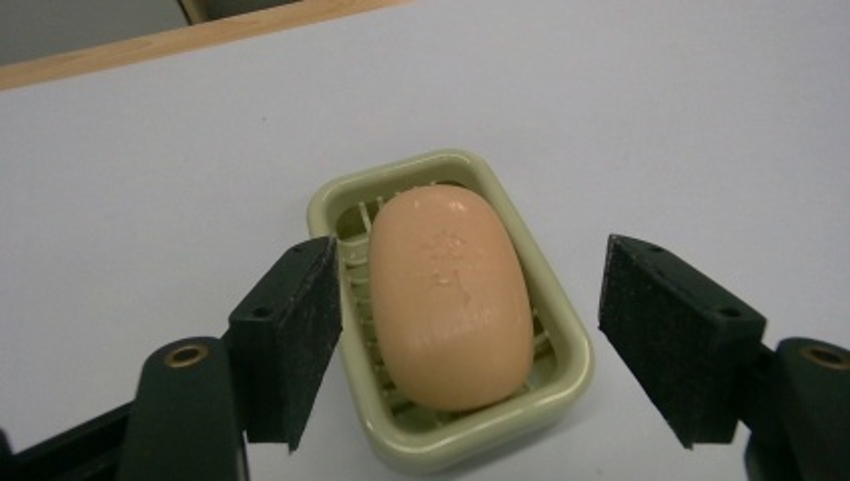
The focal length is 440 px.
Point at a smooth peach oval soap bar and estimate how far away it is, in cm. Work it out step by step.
Pixel: (450, 295)
Opposite edges: (426, 188), (470, 408)
Span in pixels = sqrt((470 - 426)^2 + (408 - 188)^2) = 224 px
Physical span ≈ 8.3 cm
Depth = focal length * physical span / span in pixels = 440 * 8.3 / 224 = 16.3 cm
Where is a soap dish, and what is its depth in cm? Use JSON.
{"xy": [423, 439], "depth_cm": 13.7}
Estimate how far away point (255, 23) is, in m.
0.31
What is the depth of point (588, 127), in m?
0.25
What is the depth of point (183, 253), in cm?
21.1
